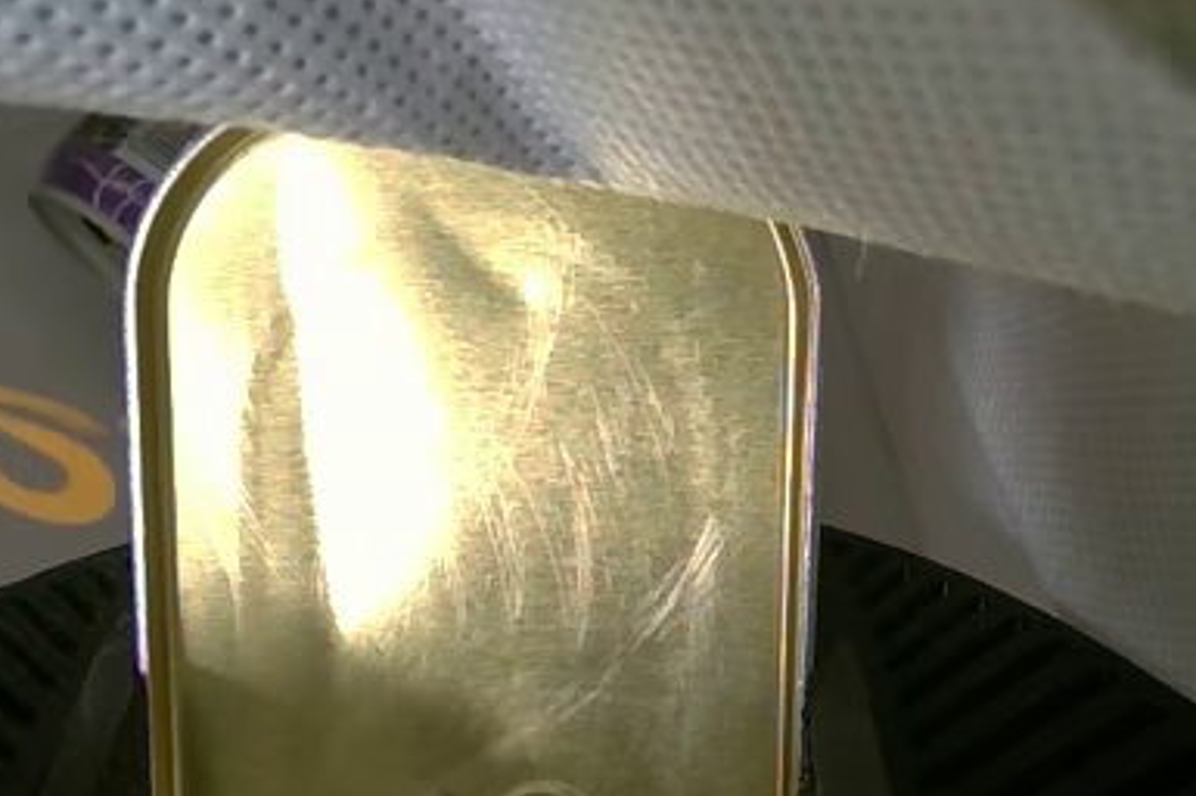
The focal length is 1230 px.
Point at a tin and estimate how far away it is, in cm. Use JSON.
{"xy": [517, 666], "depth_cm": 9.7}
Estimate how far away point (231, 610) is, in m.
0.097
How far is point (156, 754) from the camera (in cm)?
9.6
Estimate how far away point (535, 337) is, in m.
0.095
